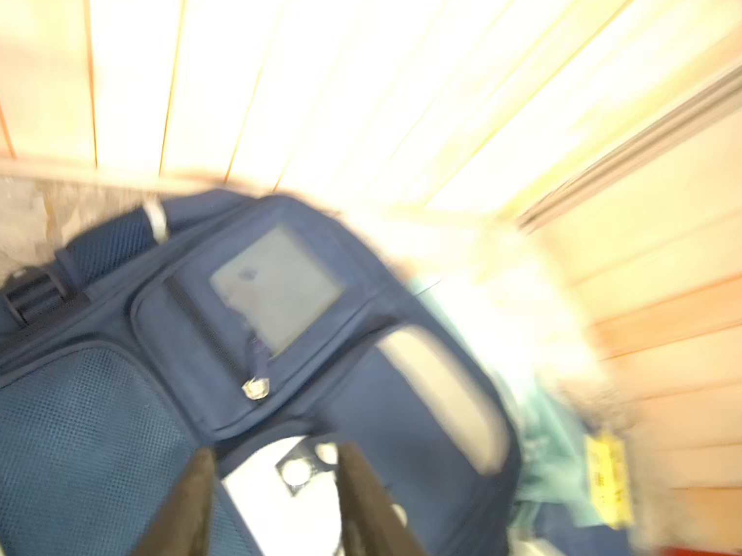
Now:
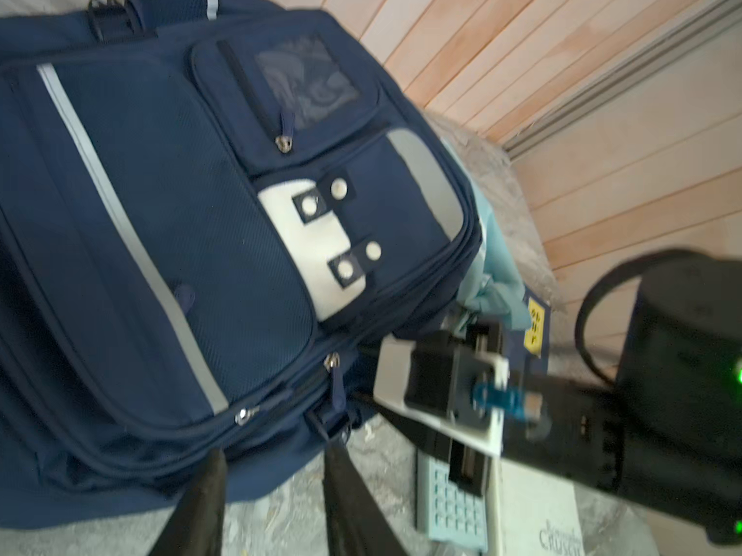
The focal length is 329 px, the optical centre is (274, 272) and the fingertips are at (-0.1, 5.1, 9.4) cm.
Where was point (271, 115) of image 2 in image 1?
[236, 352]
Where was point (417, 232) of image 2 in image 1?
[443, 474]
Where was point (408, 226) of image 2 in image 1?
[432, 468]
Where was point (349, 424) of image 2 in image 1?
out of view
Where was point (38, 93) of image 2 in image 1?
out of view
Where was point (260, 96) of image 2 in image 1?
[220, 330]
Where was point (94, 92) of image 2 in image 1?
out of view
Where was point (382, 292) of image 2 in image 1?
out of view
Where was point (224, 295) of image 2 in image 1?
out of view
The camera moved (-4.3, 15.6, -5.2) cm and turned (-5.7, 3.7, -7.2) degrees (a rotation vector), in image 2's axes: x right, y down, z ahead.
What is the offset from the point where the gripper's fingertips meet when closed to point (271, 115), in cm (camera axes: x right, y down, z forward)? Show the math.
Match in image 1: (236, 352)
Lens distortion: small
Without the rotation = (236, 352) rotated by (5.7, -3.7, 7.2) degrees = (208, 312)
Disparity in y = 312 - 115 = 197 px
Pixels from centre = 312 - 272 = 40 px
Depth = (focal length · move down - pixels from centre · move ahead) / disparity = (329 · 15.6 - 40 · (-5.2)) / 197 = (5132.4 - (-208)) / 197 = 5340.4 / 197 = 27.1 cm
Right of the camera ≈ -0.3 cm
Down from the camera ≈ -12.1 cm
Offset = (right, down, depth) - fingertips = (-0.3, -12.1, 27.1) - (-0.1, 5.1, 9.4) = (-0.2, -17.2, 17.7) cm
Between the fingers? no
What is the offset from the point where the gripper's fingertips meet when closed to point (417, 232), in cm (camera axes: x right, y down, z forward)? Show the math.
Match in image 1: (443, 474)
Lens distortion: small
Without the rotation = (443, 474) rotated by (5.7, -3.7, 7.2) degrees = (386, 443)
Disparity in y = 443 - 232 = 211 px
Pixels from centre = 443 - 272 = 171 px
Depth = (focal length · move down - pixels from centre · move ahead) / disparity = (329 · 15.6 - 171 · (-5.2)) / 211 = (5132.4 - (-889.2)) / 211 = 6021.6 / 211 = 28.5 cm
Right of the camera ≈ 12.4 cm
Down from the camera ≈ -3.3 cm
Offset = (right, down, depth) - fingertips = (12.4, -3.3, 28.5) - (-0.1, 5.1, 9.4) = (12.5, -8.4, 19.1) cm
Between the fingers? no
